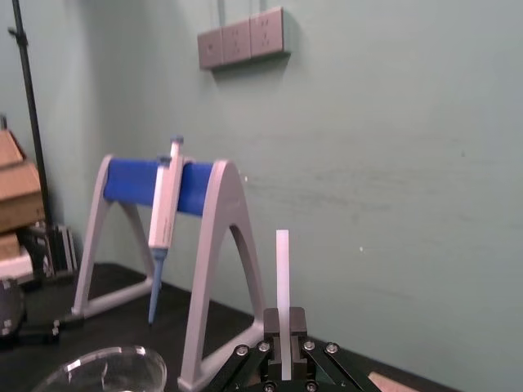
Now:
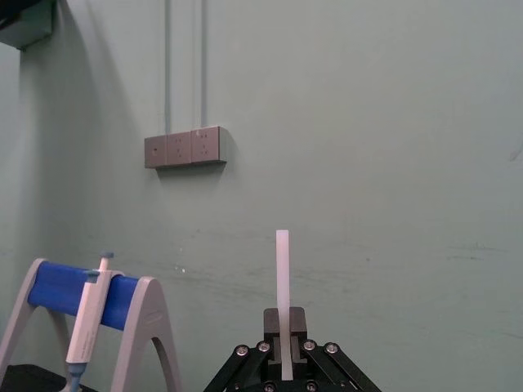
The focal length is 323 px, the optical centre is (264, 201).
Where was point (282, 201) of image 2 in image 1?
[357, 93]
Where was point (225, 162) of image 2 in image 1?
[289, 54]
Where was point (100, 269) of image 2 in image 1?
[171, 154]
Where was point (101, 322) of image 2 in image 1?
[178, 209]
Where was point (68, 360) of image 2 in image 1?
[150, 244]
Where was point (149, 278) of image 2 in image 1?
[225, 161]
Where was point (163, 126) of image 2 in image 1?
[216, 17]
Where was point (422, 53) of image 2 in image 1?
out of view
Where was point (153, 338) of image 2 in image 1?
[231, 226]
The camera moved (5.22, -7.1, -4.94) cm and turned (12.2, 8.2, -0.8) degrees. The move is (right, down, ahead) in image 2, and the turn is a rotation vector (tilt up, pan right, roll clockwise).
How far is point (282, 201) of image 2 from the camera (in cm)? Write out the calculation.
Same point in image 1: (357, 93)
Lens distortion: small
Corrected for the turn = (357, 93) rotated by (-12.2, -8.2, 0.8) degrees = (306, 168)
Parallax in y = 168 - 201 = -33 px
Pixels from centre = 168 - 201 = -33 px
Depth = (focal length * move down - pixels from centre * move ahead) / parallax = (323 * (-7.1) - (-33) * (-4.94)) / (-33) = (-2293.3 - 163.02) / (-33) = -2456.32 / (-33) = 74.4 cm
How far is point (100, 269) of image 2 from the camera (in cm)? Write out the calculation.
Same point in image 1: (171, 154)
Lens distortion: small
Corrected for the turn = (171, 154) rotated by (-12.2, -8.2, 0.8) degrees = (120, 221)
Parallax in y = 221 - 269 = -48 px
Pixels from centre = 221 - 201 = 20 px
Depth = (focal length * move down - pixels from centre * move ahead) / parallax = (323 * (-7.1) - 20 * (-4.94)) / (-48) = (-2293.3 - (-98.8)) / (-48) = -2194.5 / (-48) = 45.7 cm
